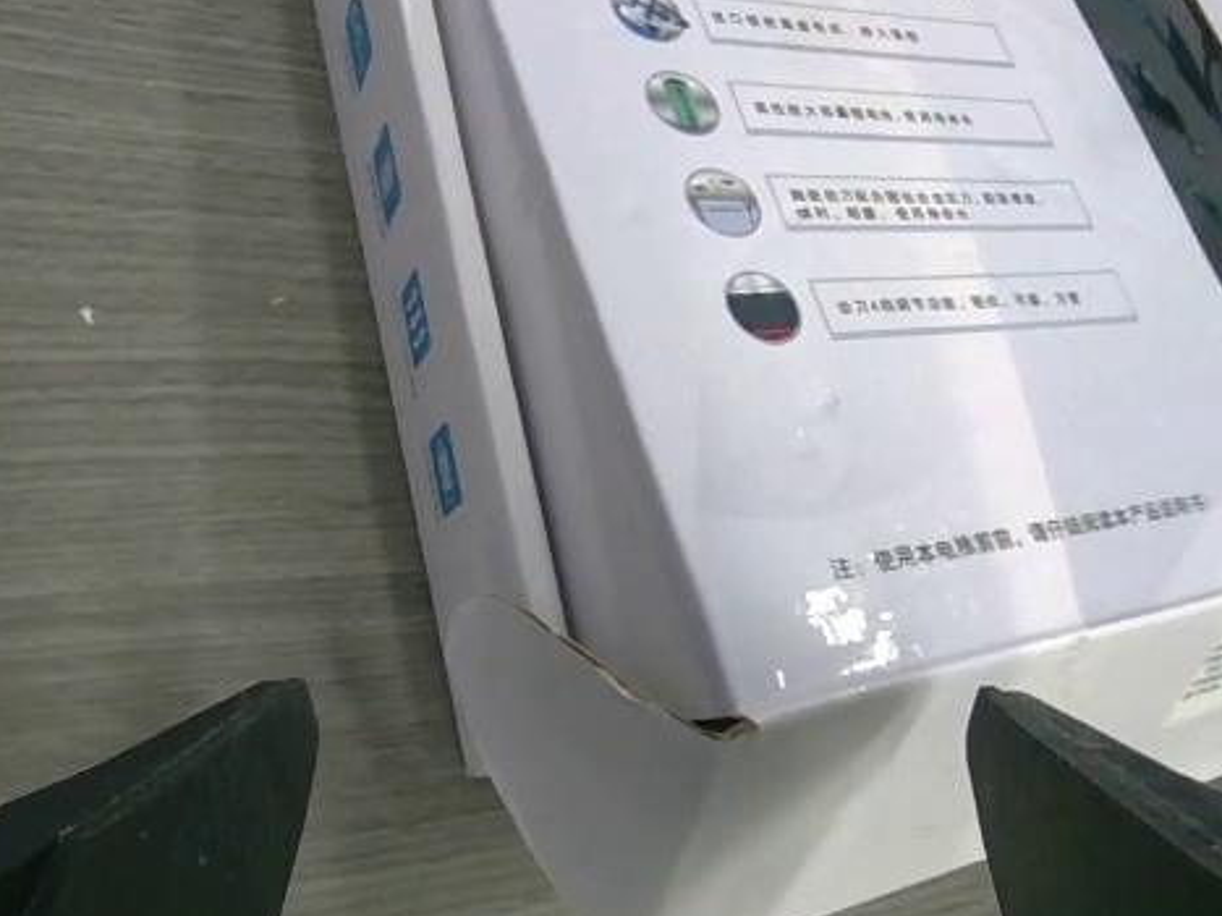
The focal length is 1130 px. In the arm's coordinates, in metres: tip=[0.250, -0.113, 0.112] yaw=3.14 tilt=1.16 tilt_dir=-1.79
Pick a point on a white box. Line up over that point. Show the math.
White box: at (979, 430)
Going straight down, the gripper lands at: (591, 726)
Error right in the picture: about 0.062 m
Error up in the picture: about 0.050 m
Picture right, in the arm's axes = (cos(yaw), sin(yaw)) = (cos(3.14), sin(3.14)) = (-1.000, 0.002)
Picture up, in the arm's axes = (-sin(yaw), cos(yaw)) = (-0.002, -1.000)
Move = error right * picture right + error up * picture up = 0.062 * (-1.000, 0.002) + 0.050 * (-0.002, -1.000) = (-0.062, -0.050) m
Goal = tip + move = (0.250, -0.113) + (-0.062, -0.050) = (0.188, -0.163) m
Distance to move = sqrt((-0.062)^2 + (-0.050)^2) = 0.080 m
Lined up to begin with (within 0.02 m)? 0.080 >= 0.02, so no
